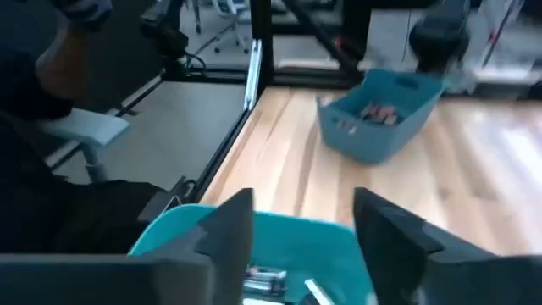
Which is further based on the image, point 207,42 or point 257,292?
point 207,42

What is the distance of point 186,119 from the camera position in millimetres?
2245

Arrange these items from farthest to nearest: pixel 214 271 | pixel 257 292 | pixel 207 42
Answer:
pixel 207 42 → pixel 257 292 → pixel 214 271

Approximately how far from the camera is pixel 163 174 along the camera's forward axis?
1.714 meters

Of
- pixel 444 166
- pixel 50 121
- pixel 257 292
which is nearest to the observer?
pixel 257 292

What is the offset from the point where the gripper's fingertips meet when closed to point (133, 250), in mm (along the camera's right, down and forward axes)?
(-132, 64, 124)

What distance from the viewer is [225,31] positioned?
4.006m

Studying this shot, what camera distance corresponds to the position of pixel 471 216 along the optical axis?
341 millimetres

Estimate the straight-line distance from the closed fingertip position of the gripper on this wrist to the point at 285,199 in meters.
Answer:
0.273

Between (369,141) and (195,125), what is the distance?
193.5 centimetres

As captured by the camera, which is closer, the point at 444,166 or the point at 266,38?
the point at 444,166

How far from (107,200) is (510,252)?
74.7cm

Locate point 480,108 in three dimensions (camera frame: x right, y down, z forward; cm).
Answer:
(41.2, -9.2, 54.4)

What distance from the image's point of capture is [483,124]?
49.9 cm

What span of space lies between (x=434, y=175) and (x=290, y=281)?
0.883ft

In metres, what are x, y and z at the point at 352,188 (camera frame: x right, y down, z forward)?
(0.110, 0.049, 0.389)

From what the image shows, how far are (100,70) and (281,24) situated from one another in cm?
210.0

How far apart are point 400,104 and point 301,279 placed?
0.399 metres

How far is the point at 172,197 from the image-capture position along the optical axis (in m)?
0.318

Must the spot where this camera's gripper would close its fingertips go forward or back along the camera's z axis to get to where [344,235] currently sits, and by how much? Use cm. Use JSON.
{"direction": "forward", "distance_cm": 13.6}

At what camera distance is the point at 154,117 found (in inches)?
90.51

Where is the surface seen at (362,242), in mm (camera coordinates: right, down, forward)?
(29, 30, 92)

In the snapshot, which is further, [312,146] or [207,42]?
[207,42]

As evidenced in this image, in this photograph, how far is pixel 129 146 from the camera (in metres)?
1.983

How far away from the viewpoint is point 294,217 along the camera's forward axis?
0.256 meters

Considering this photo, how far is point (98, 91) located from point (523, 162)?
2.724 m

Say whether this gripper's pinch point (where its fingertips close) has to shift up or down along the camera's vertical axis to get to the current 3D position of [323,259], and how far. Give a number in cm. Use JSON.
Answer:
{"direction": "down", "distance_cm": 8.5}
